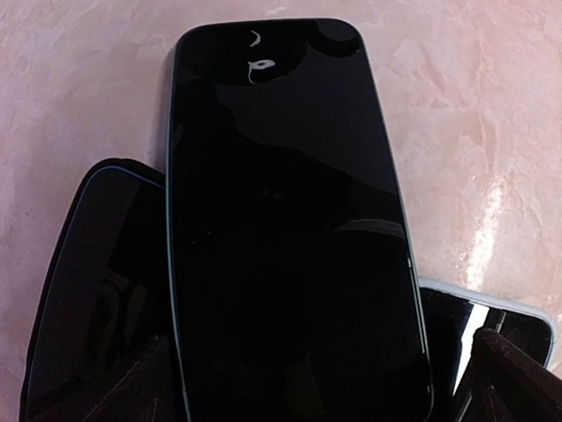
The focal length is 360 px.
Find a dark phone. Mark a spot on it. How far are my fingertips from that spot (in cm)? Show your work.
Where the fingertips would meet: pixel (321, 357), depth ≈ 9.4 cm
Dark phone: pixel (299, 321), depth ≈ 9.2 cm
Ahead = object depth − fingertip depth = 9.2 − 9.4 = -0.2 cm
Right of the fingertips ≈ -0.6 cm
Down from the fingertips ≈ -1.3 cm
Total distance = √(ahead² + right² + down²) = √((-0.2)² + (-0.6)² + (-1.3)²) = 1.4 cm
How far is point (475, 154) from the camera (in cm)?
12.9
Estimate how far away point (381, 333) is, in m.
0.093
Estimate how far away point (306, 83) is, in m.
0.119
